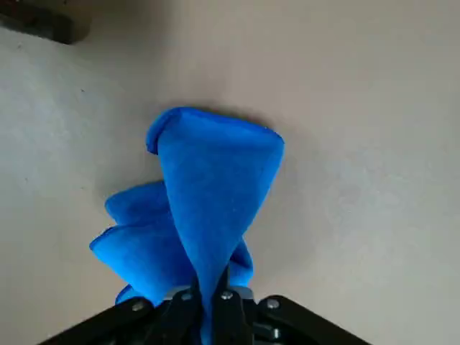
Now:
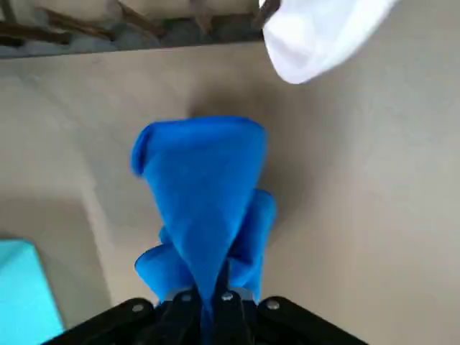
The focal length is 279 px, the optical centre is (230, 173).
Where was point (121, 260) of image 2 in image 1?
out of view
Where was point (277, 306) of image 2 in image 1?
on the gripper
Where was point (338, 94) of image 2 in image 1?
[89, 111]
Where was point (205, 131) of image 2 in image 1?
moved
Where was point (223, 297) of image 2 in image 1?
on the gripper
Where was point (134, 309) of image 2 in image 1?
on the gripper
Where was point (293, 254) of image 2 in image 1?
[38, 276]
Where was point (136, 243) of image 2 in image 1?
out of view
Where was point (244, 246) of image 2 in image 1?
moved
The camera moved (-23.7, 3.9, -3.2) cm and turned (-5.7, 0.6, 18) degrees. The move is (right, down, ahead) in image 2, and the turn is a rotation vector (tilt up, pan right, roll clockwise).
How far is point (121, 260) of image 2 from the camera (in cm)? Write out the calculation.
In image 1: out of view, so can't triangulate
Depth ≈ 32.8 cm
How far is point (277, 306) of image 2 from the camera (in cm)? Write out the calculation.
In image 1: it moves with the camera, so can't triangulate
Depth ≈ 10.0 cm
